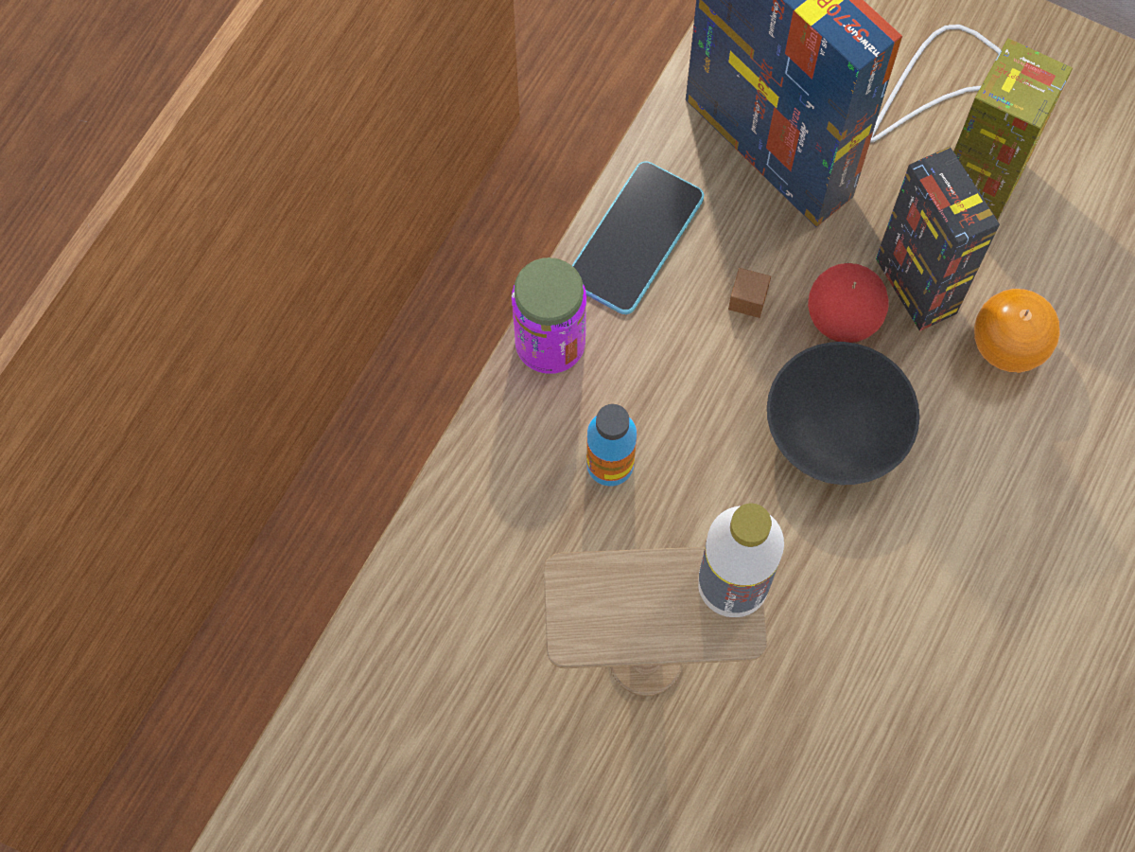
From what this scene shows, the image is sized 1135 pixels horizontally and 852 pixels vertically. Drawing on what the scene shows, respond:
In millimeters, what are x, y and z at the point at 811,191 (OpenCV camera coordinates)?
(238, -228, 1802)

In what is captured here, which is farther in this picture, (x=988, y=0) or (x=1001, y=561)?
(x=988, y=0)

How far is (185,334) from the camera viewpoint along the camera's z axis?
2018 millimetres

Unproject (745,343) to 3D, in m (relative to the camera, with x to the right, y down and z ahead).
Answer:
(0.174, -0.081, 1.805)

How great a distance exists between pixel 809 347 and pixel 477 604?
39.6 centimetres

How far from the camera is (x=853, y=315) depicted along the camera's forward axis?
1746mm

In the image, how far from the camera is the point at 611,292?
1.815m

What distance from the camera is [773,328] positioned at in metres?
1.810

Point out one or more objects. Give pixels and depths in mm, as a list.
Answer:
- box (1008, 119): 1688 mm
- bottle (740, 560): 1388 mm

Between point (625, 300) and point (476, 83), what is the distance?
32.69 inches

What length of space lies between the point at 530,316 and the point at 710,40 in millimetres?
328

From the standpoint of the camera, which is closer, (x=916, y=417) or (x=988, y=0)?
(x=916, y=417)

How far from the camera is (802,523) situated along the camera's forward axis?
174.0cm

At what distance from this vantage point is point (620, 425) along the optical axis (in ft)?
5.407

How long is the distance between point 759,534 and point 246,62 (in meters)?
0.794

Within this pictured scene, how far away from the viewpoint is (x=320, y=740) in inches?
65.75

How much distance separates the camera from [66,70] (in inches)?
112.58

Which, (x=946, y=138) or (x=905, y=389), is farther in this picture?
(x=946, y=138)
